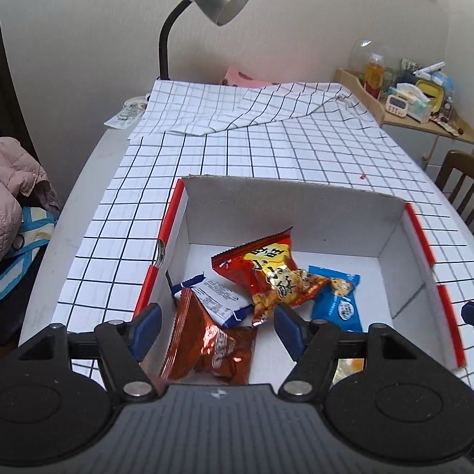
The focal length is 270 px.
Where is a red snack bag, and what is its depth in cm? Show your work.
Location: (199, 344)
Endpoints: (173, 332), (252, 353)
Size in pixels = sqrt((252 - 173)^2 + (353 - 332)^2) = 82 px
Real size ≈ 7.3 cm
Distance from the camera = focal length * real size / size in pixels = 270 * 7.3 / 82 = 24.0 cm
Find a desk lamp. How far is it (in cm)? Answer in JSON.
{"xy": [220, 12], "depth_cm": 47.7}
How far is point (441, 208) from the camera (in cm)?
42.9
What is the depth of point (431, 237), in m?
0.38
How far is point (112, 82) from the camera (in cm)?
81.0
